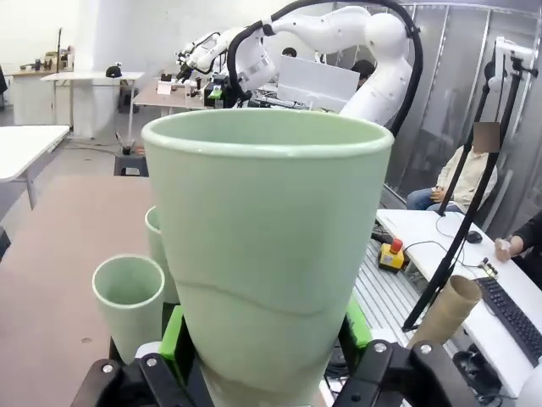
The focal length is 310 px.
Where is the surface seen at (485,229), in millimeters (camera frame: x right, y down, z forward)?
(1984, 204, 2334)

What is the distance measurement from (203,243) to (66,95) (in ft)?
13.49

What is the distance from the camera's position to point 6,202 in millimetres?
1960

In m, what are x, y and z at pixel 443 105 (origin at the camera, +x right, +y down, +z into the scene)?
(1.855, -1.084, 2.801)

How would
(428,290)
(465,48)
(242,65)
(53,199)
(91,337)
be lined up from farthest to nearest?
(465,48) > (242,65) > (53,199) > (428,290) > (91,337)

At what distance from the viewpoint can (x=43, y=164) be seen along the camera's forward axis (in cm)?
259.7

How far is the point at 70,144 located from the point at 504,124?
394.4cm

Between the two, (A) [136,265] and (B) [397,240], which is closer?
(A) [136,265]

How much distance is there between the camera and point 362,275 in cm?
89.5

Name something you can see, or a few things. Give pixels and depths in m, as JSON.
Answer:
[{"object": "held cup", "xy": [267, 246], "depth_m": 0.069}]

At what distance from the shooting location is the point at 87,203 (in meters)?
0.68

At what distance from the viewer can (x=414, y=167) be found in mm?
3325

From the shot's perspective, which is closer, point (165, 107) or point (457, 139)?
point (165, 107)

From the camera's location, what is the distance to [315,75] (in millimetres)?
2130

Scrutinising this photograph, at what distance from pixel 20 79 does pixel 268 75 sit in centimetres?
406.5

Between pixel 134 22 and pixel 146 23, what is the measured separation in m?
0.21

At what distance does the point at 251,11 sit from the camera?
442.2 cm

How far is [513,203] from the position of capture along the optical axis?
2032mm
